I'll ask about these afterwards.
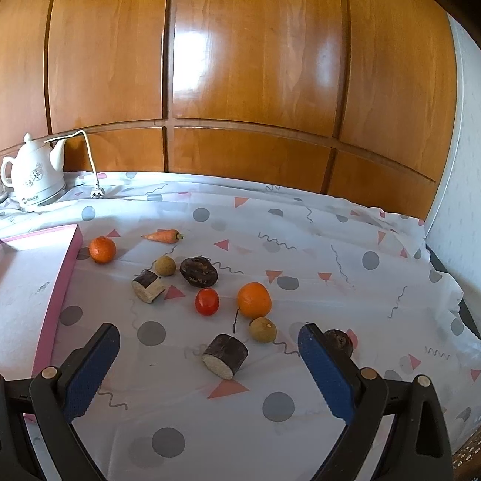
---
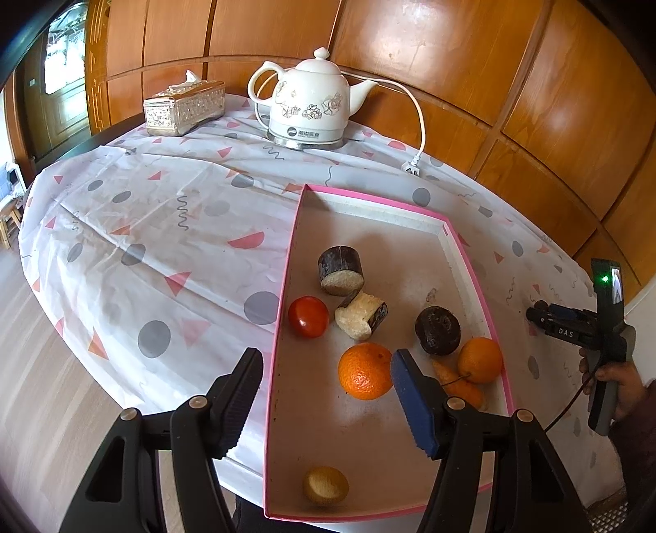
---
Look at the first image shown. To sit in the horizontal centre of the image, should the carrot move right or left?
Right
